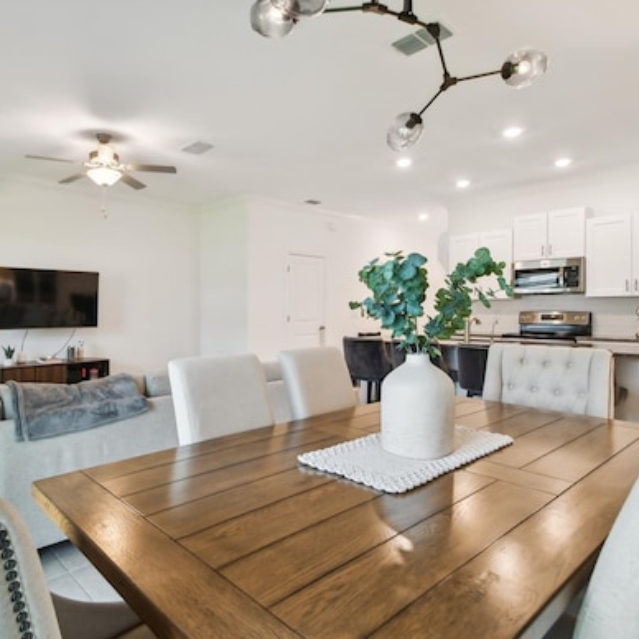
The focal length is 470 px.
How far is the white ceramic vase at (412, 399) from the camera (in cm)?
144.9
